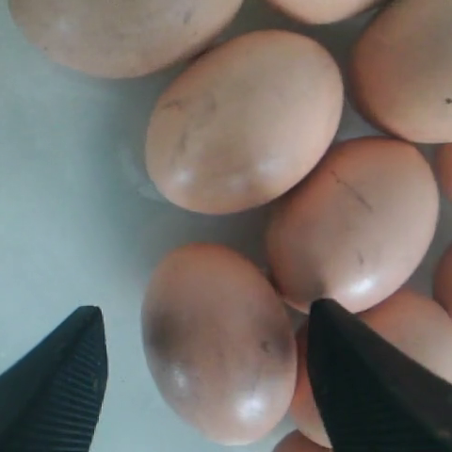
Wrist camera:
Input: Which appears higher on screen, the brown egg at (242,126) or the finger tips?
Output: The brown egg at (242,126).
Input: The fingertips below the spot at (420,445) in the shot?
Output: No.
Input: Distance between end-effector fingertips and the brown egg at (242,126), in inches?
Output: 2.2 in.
